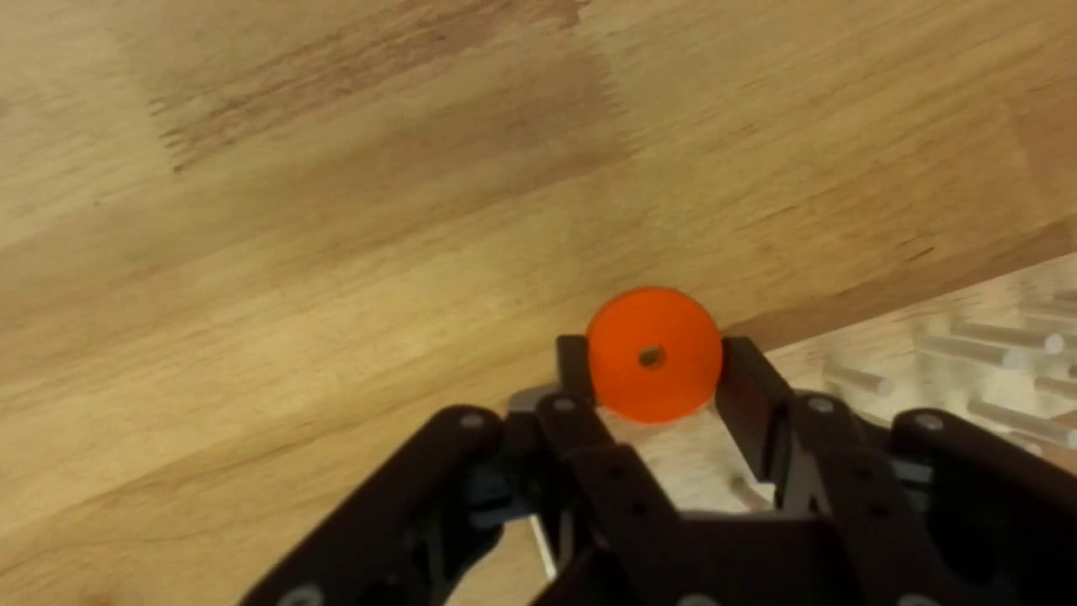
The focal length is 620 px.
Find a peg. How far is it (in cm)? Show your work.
Location: (1004, 358)
Endpoints: (916, 342), (1026, 362)
Apparent size = √((1026 − 916)² + (362 − 342)²) = 112 px
Actual size ≈ 3.2 cm
Depth = focal length × actual size ÷ apparent size = 620 × 3.2 ÷ 112 = 17.7 cm
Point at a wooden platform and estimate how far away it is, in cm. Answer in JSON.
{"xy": [342, 194], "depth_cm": 18.9}
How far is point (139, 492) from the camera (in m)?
0.188
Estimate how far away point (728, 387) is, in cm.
16.0
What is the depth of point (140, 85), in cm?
17.9
